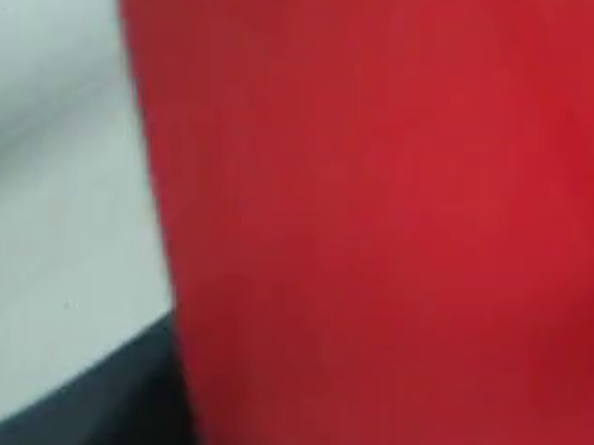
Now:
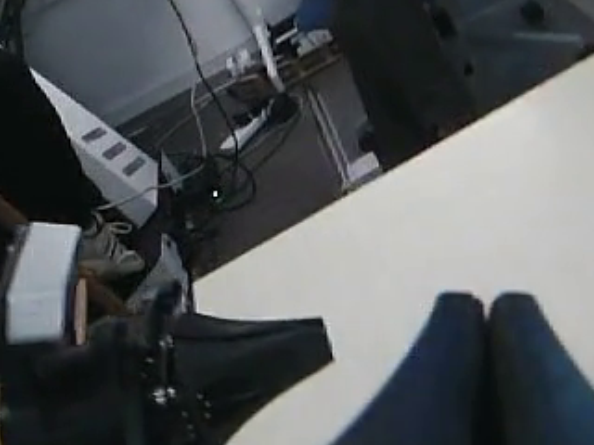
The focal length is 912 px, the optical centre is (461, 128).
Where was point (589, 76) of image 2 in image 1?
out of view
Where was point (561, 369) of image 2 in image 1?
on the gripper
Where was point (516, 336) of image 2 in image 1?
on the gripper
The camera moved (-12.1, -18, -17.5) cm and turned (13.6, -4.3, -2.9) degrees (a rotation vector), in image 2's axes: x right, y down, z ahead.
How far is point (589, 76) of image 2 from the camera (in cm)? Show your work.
Same point in image 1: out of view, so can't triangulate
Estimated depth ≈ 92.0 cm
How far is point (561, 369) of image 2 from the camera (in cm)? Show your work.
Same point in image 1: it moves with the camera, so can't triangulate
Estimated depth ≈ 9.5 cm
